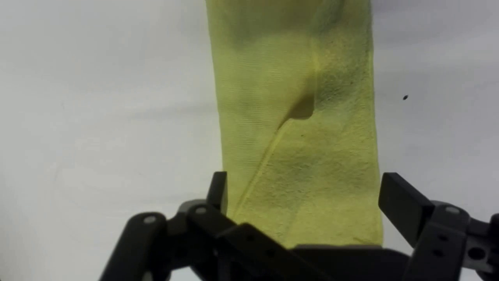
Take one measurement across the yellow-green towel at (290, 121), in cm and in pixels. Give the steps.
Physical size ~ 14.3 cm
Endpoints: (220, 125), (374, 117)
Apparent size = sqrt((374 - 220)**2 + (125 - 117)**2) = 154 px
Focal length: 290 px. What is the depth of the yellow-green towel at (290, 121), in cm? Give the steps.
Depth = focal length * physical size / apparent size = 290 * 14.3 / 154 = 26.9 cm
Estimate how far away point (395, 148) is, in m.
0.271
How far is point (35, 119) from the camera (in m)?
0.293
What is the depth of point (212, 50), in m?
0.252
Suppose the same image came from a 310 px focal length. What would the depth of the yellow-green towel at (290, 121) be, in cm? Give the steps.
Depth = focal length * physical size / apparent size = 310 * 14.3 / 154 = 28.8 cm
